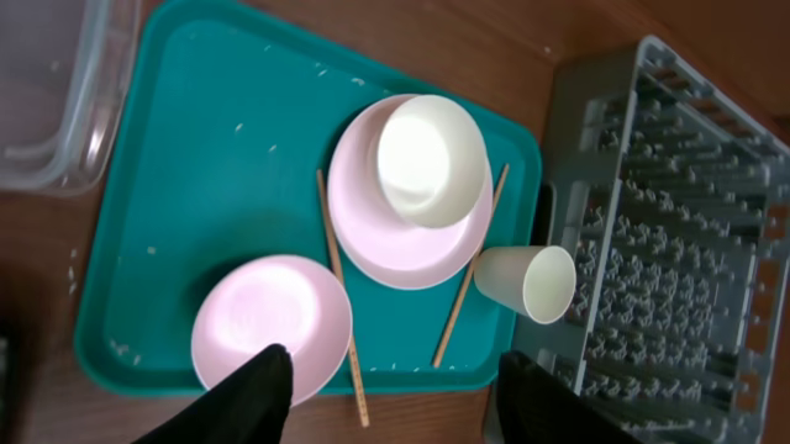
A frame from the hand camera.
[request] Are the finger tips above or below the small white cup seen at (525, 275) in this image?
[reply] Below.
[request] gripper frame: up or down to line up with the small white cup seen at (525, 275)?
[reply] down
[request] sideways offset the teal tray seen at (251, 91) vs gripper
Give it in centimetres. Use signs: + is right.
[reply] -11.8
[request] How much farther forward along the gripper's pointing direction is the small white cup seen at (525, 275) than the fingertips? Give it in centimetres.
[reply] 24.5
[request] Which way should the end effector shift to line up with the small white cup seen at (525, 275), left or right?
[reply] right
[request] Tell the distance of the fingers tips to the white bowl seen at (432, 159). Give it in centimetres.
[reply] 32.8
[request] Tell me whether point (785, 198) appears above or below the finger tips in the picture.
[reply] Above.
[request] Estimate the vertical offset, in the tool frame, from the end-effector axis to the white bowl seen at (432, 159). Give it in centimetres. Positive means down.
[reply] 4.9
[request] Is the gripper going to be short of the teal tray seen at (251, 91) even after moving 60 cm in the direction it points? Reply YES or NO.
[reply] NO.
